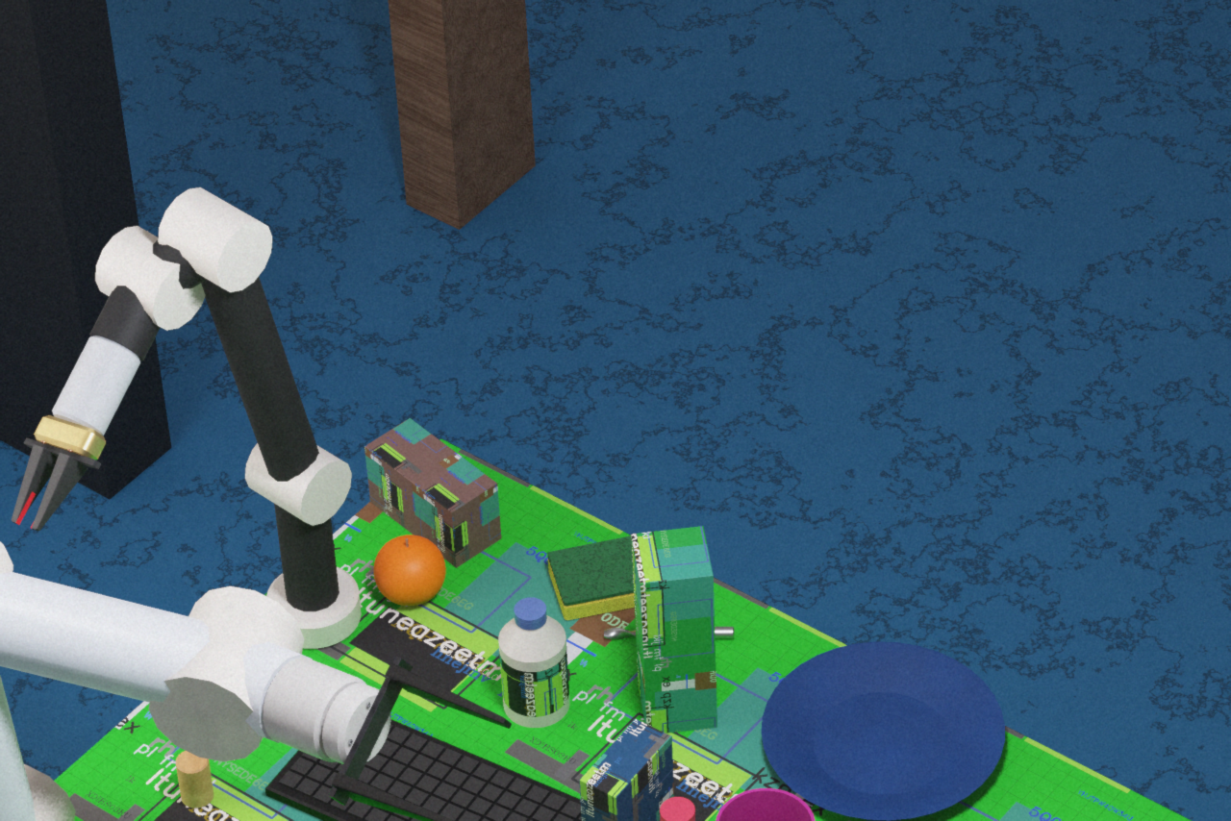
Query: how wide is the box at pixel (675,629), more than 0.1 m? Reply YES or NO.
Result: NO
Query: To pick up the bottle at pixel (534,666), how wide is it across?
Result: 0.06 m
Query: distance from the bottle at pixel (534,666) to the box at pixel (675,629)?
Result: 0.14 m
